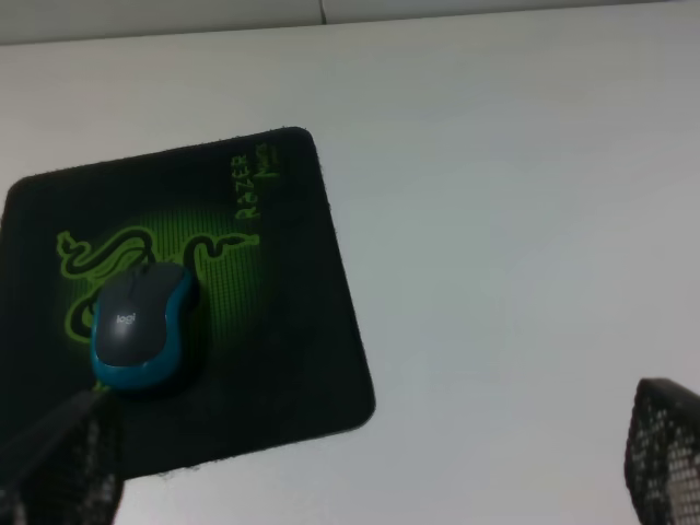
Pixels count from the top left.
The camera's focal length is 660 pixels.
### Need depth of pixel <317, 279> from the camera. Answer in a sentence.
The z-distance from the camera to pixel <317, 279> is 0.448m.

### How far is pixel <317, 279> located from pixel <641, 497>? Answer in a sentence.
Pixel <641, 497> lies at a distance from pixel <317, 279> of about 0.342m.

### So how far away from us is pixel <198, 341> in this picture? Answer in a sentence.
The camera sees pixel <198, 341> at a depth of 0.426m.

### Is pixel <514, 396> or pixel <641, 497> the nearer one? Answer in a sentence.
Pixel <514, 396> and pixel <641, 497> differ in depth, and the closer of them is pixel <641, 497>.

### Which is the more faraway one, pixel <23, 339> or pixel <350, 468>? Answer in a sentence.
Ranking pixel <23, 339> and pixel <350, 468> by depth, the farther comes out as pixel <23, 339>.

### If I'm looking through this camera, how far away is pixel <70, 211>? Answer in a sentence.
Pixel <70, 211> sits 0.512m from the camera.

